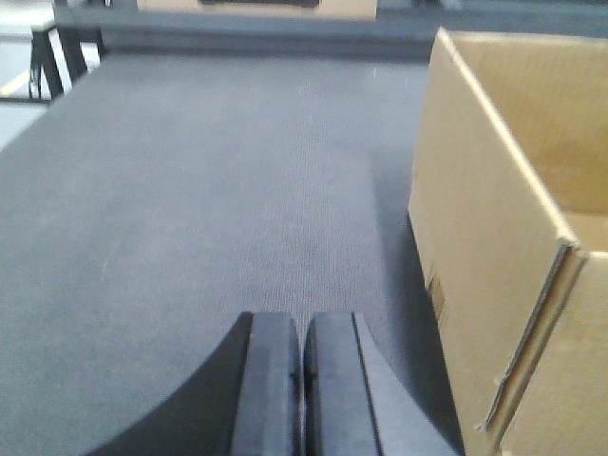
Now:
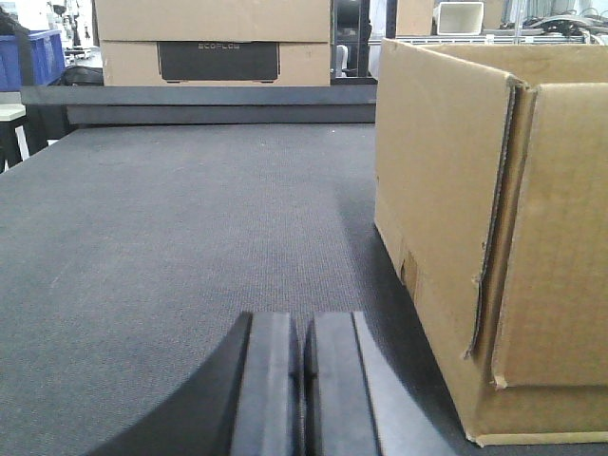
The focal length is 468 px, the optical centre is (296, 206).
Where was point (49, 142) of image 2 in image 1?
[87, 66]
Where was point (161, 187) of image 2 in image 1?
[199, 146]
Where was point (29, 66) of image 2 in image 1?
out of view
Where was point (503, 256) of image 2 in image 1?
[527, 371]
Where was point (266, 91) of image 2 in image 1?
[306, 22]
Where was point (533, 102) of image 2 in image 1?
[580, 266]
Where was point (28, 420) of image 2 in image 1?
[93, 422]
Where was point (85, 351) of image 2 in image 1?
[137, 350]
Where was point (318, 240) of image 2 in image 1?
[351, 230]
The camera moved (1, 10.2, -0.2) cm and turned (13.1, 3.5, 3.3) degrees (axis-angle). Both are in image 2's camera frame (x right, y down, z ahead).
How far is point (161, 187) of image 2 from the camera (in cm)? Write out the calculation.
Same point in image 1: (199, 146)
Lens distortion: small
With the camera's turn undone = (199, 146) rotated by (-13.1, -3.5, -3.3) degrees = (169, 260)
Disparity in y = 260 - 187 = 73 px
Pixels from centre = 260 - 206 = 54 px
Depth = (focal length × move down - pixels from centre × move ahead) / disparity = (468 × 10.2 - 54 × (-0.2)) / 73 = (4773.6 - (-10.8)) / 73 = 4784.4 / 73 = 65.5 cm
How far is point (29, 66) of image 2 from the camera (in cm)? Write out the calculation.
Same point in image 1: out of view, so can't triangulate
Depth ≈ 143.3 cm
